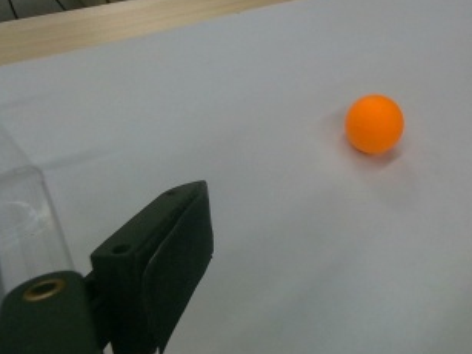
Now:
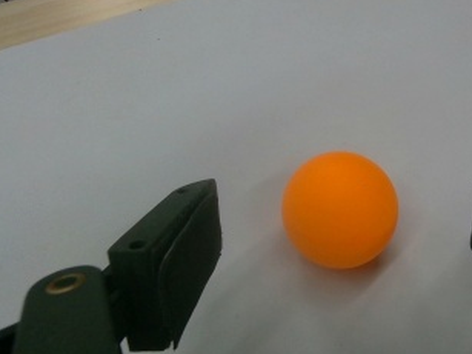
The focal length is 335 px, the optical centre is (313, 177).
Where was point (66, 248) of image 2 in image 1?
[227, 136]
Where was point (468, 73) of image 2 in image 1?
[445, 71]
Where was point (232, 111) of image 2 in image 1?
[305, 78]
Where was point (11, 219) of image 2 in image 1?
[194, 120]
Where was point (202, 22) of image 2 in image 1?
[278, 24]
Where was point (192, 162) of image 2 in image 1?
[286, 102]
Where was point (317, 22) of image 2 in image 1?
[352, 31]
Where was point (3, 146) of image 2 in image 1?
[178, 84]
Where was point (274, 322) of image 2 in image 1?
[338, 176]
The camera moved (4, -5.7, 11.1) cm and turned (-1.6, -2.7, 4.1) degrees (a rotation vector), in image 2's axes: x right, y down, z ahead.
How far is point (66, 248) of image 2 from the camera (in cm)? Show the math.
Match in image 1: (227, 136)
Lens distortion: small
With the camera's turn undone = (227, 136) rotated by (1.6, 2.7, -4.1) degrees = (240, 133)
Disparity in x = 240 - 66 = 174 px
Pixels from centre = 240 - 313 = -73 px
Depth = (focal length * move right - pixels from centre * move ahead) / disparity = (335 * 4 - (-73) * 11.1) / 174 = (1340 - (-810.3)) / 174 = 2150.3 / 174 = 12.4 cm
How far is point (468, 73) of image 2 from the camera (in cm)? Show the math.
Match in image 1: (445, 71)
Lens distortion: small
With the camera's turn undone = (445, 71) rotated by (1.6, 2.7, -4.1) degrees = (456, 48)
Disparity in y = 48 - 73 = -25 px
Pixels from centre = 48 - 177 = -129 px
Depth = (focal length * move down - pixels from centre * move ahead) / disparity = (335 * (-5.7) - (-129) * 11.1) / (-25) = (-1909.5 - (-1431.9)) / (-25) = -477.6 / (-25) = 19.1 cm
